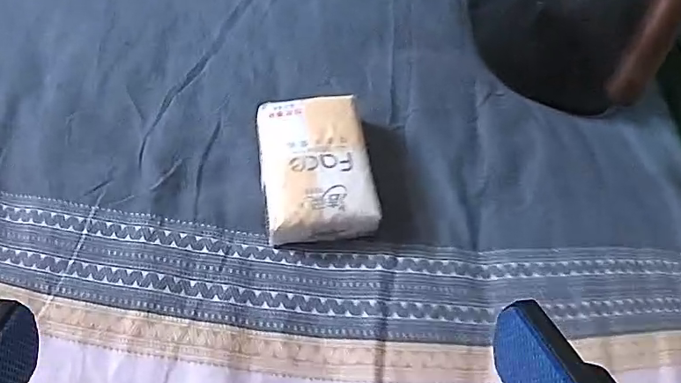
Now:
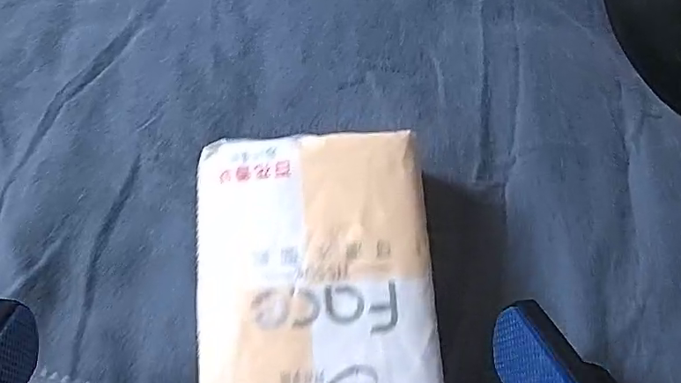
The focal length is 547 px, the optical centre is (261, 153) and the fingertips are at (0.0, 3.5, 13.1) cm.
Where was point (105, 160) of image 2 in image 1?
[201, 122]
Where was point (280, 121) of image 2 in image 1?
[290, 100]
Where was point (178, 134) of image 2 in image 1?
[239, 108]
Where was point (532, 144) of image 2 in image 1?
[419, 107]
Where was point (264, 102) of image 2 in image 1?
[281, 93]
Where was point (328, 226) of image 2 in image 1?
[319, 131]
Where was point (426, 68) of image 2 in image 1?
[362, 74]
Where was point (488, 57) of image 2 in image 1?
[395, 68]
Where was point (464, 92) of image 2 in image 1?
[382, 84]
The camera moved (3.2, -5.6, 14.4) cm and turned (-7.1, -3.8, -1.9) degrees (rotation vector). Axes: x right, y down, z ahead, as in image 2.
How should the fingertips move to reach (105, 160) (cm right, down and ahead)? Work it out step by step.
In image 1: (201, 122)
Lens distortion: small
Corrected for the turn = (201, 122) rotated by (7.1, 3.8, 1.9) degrees = (239, 52)
Parallax in x = 239 − 105 = 134 px
Pixels from centre = 239 − 261 = -22 px
Depth = (focal length × move right − pixels from centre × move ahead) / parallax = (547 × 3.2 − (-22) × 14.4) / 134 = (1750.4 − (-316.8)) / 134 = 2067.2 / 134 = 15.4 cm
Right of the camera = (x − centre x) × depth / focal length = (105 − 261) × 15.4 / 547 = -4.4 cm
Down from the camera = (y − centre y) × depth / focal length = (160 − 153) × 15.4 / 547 = 0.2 cm
Offset = (right, down, depth) − fingertips = (-4.4, 0.2, 15.4) − (0.0, 3.5, 13.1) = (-4.4, -3.3, 2.3) cm
Between the fingers? no
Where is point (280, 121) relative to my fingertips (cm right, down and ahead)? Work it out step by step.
In image 1: (290, 100)
Lens distortion: small
Corrected for the turn = (290, 100) rotated by (7.1, 3.8, 1.9) degrees = (330, 31)
Parallax in y = 31 − 121 = -90 px
Pixels from centre = 31 − 153 = -122 px
Depth = (focal length × move down − pixels from centre × move ahead) / parallax = (547 × (-5.6) − (-122) × 14.4) / (-90) = (-3063.2 − (-1756.8)) / (-90) = -1306.4 / (-90) = 14.5 cm
Right of the camera = (x − centre x) × depth / focal length = (280 − 261) × 14.5 / 547 = 0.5 cm
Down from the camera = (y − centre y) × depth / focal length = (121 − 153) × 14.5 / 547 = -0.8 cm
Offset = (right, down, depth) − fingertips = (0.5, -0.8, 14.5) − (0.0, 3.5, 13.1) = (0.5, -4.3, 1.4) cm
Between the fingers? no
